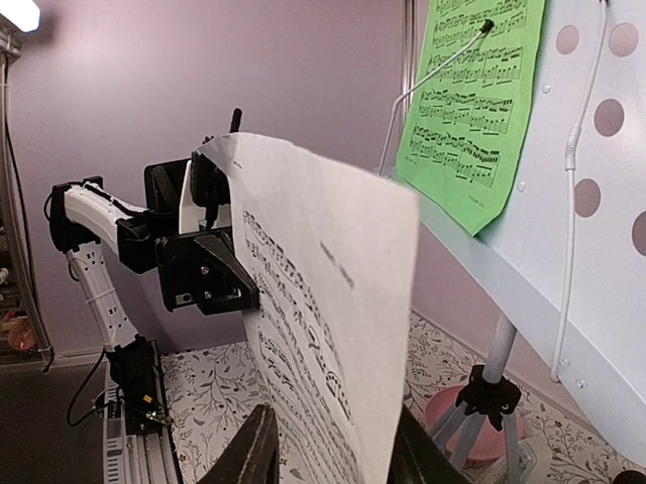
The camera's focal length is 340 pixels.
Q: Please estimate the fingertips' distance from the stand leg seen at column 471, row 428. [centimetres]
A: My estimate: 26.8 centimetres.
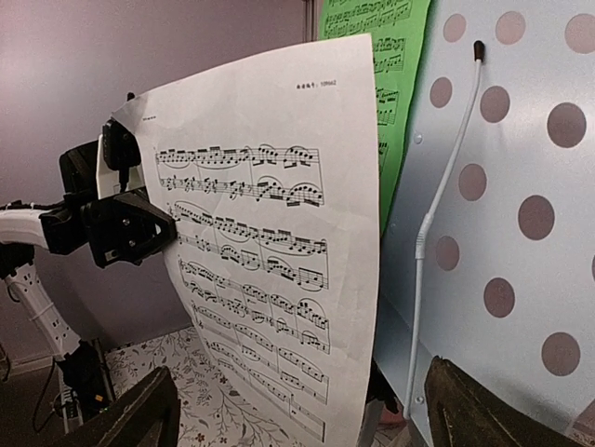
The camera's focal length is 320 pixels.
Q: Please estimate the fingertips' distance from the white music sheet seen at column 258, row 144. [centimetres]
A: My estimate: 10.7 centimetres.
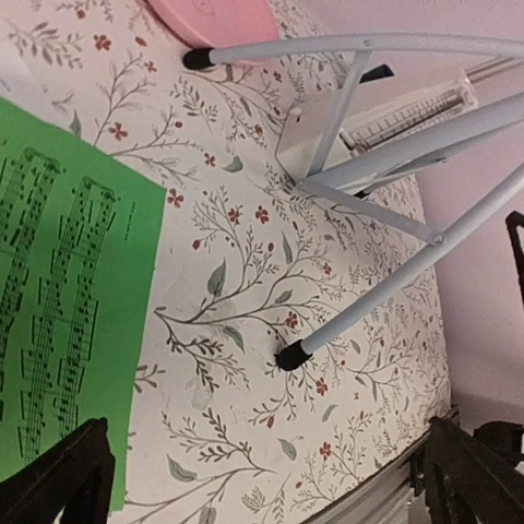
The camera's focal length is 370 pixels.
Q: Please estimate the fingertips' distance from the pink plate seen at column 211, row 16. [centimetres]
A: My estimate: 39.1 centimetres.
